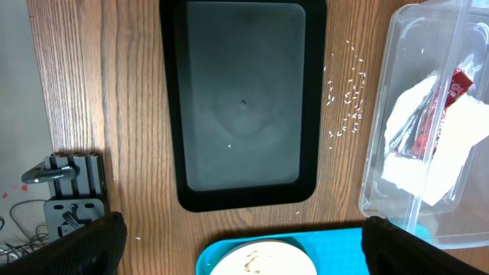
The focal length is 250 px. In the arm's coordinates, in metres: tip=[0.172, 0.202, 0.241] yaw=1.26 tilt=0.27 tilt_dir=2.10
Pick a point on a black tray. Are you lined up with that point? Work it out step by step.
Black tray: at (243, 46)
Where the gripper would land: (211, 116)
Error right in the image ≈ 0.042 m
Error up in the image ≈ 0.090 m
Image right, in the arm's axes = (cos(yaw), sin(yaw)) = (cos(1.26), sin(1.26)) = (0.306, 0.952)
Image up, in the arm's axes = (-sin(yaw), cos(yaw)) = (-0.952, 0.306)
Move = error right × image right + error up × image up = 0.042 × (0.306, 0.952) + 0.090 × (-0.952, 0.306) = (-0.073, 0.068) m
Goal = tip + move = (0.172, 0.202) + (-0.073, 0.068) = (0.099, 0.270) m
Length of the move = √((-0.073)² + 0.068²) = 0.100 m
Lined up (within 0.02 m)? 0.100 ≥ 0.02, so no
